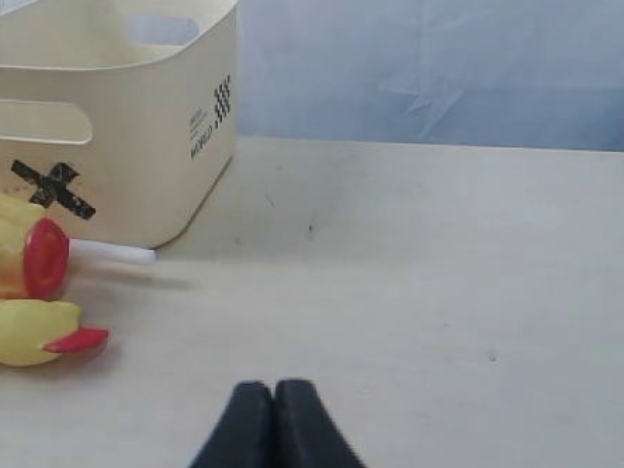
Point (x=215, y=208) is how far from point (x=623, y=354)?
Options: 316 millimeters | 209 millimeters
316 millimeters
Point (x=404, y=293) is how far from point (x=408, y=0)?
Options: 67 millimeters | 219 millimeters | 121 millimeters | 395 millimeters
395 millimeters
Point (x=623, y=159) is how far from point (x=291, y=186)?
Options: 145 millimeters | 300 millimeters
300 millimeters
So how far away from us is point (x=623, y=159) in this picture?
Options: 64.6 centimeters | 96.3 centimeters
64.6 centimeters
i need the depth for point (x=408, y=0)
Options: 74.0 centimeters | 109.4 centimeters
74.0 centimeters
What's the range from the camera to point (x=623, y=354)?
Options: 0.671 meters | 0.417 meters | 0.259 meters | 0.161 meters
0.417 meters
